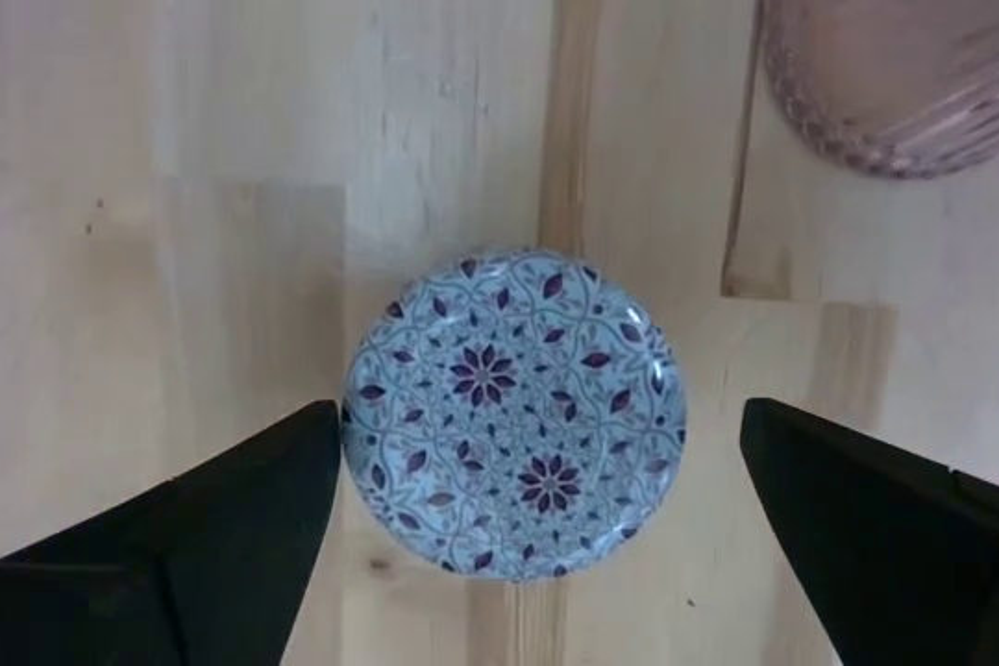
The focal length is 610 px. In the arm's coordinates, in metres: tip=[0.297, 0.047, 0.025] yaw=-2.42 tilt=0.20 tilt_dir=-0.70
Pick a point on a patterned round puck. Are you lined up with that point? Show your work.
Patterned round puck: at (513, 411)
Where the gripper would land: (559, 436)
Gap right in the picture ≈ -0.008 m
Gap up in the picture ≈ 0.006 m
Picture right, in the arm's axes = (cos(yaw), sin(yaw)) = (cos(-2.42), sin(-2.42)) = (-0.751, -0.661)
Picture up, in the arm's axes = (-sin(yaw), cos(yaw)) = (0.661, -0.751)
Move = gap right · picture right + gap up · picture up = -0.008 · (-0.751, -0.661) + 0.006 · (0.661, -0.751) = (0.010, 0.001) m
Goal = tip + move = (0.297, 0.047) + (0.010, 0.001) = (0.307, 0.048) m
Length of the move = √(0.010² + 0.001²) = 0.010 m
Lined up (within 0.02 m)? 0.010 < 0.02, so yes
